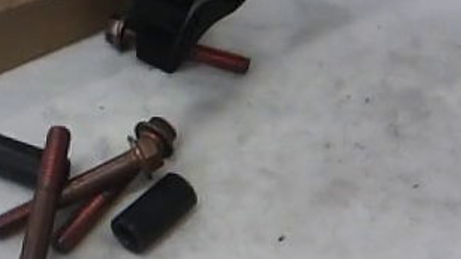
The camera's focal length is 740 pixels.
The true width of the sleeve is 1.8 centimetres.
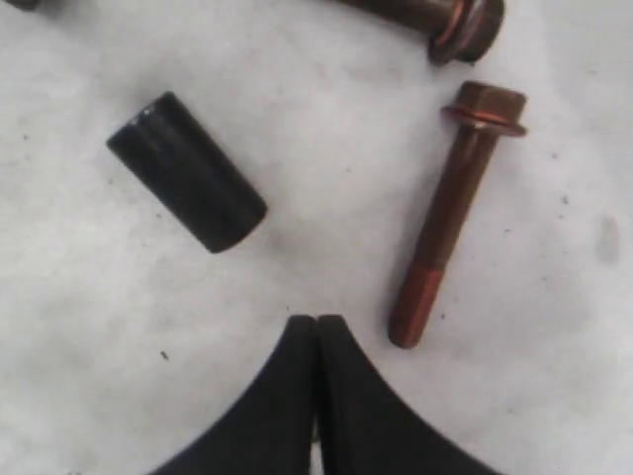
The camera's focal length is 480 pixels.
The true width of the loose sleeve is 1.8 centimetres.
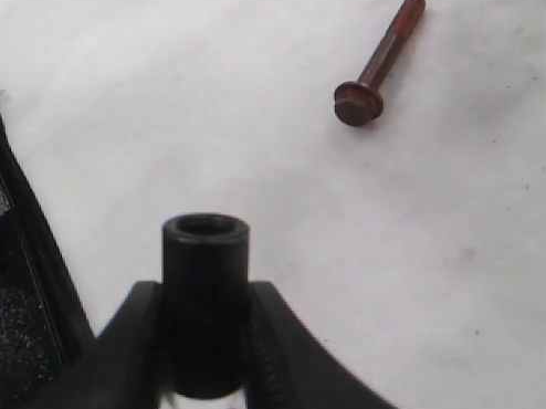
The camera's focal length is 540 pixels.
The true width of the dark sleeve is 1.7 centimetres.
